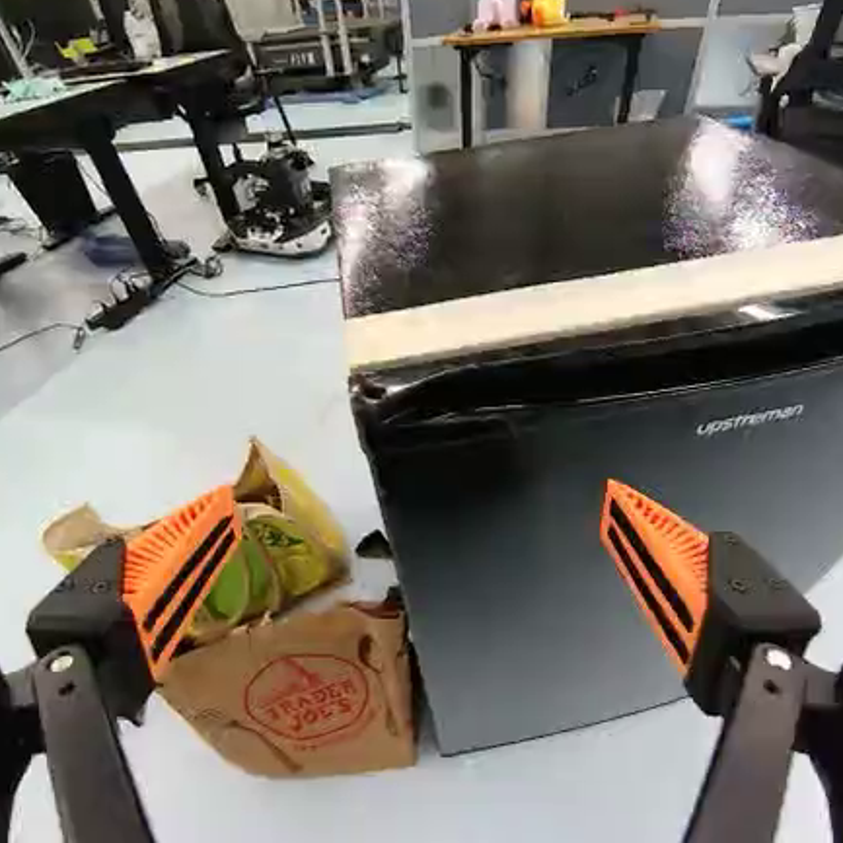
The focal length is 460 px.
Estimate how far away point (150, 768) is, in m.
0.76
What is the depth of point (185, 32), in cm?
196.0
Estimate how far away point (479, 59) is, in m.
2.68
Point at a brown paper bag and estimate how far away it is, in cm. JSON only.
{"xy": [300, 696], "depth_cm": 66.1}
